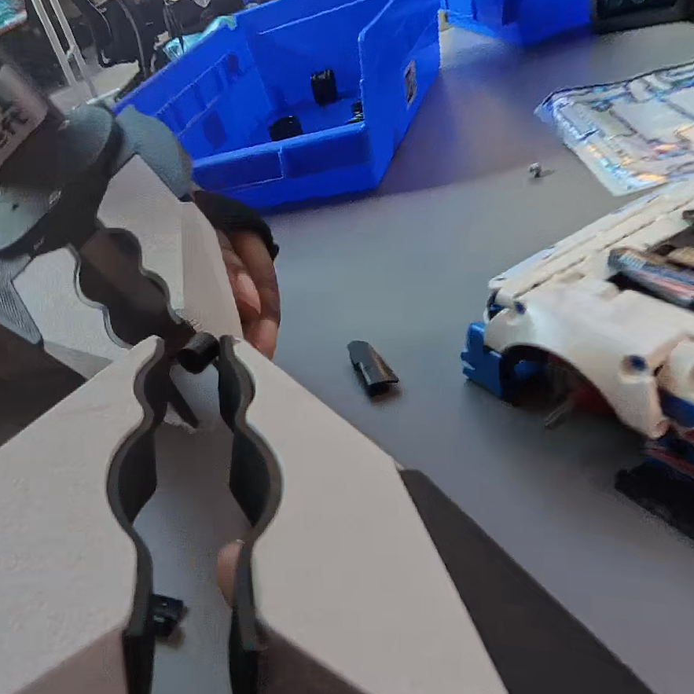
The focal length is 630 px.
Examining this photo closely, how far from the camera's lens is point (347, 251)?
42.3 centimetres

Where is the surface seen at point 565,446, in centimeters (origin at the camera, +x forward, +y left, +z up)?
(25.6, -7.5, -3.8)

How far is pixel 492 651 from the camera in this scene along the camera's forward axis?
0.072 metres

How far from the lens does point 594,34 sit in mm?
624

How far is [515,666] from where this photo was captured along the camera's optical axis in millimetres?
70

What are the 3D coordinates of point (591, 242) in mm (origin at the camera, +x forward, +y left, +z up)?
(274, -87, 38)

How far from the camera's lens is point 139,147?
0.723ft

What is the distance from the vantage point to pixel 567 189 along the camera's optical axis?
1.363 ft

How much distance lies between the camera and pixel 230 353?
0.123 m

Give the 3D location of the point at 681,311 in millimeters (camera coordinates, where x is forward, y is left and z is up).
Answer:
(228, -98, 9)

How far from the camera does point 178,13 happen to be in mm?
2547

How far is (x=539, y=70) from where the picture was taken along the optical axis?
1.945 feet
